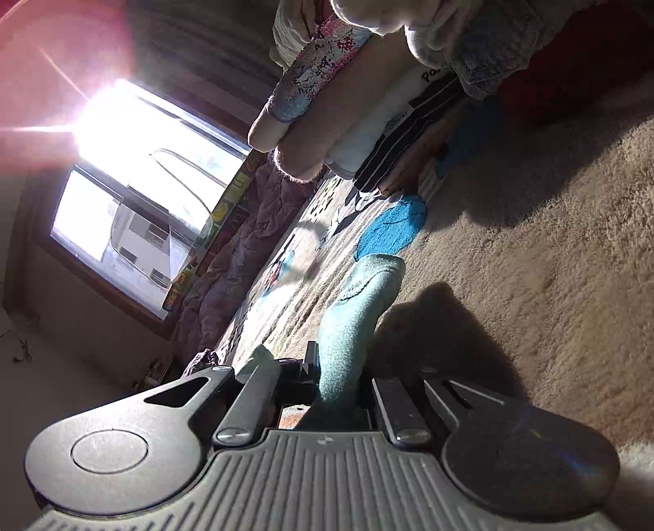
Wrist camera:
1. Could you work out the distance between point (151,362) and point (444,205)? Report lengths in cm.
239 cm.
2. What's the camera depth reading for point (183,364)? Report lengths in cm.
185 cm.
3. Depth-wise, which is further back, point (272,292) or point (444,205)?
Point (272,292).
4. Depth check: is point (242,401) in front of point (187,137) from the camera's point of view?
Yep.
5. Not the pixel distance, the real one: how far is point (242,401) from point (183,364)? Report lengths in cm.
209 cm.
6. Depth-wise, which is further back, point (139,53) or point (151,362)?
Point (151,362).
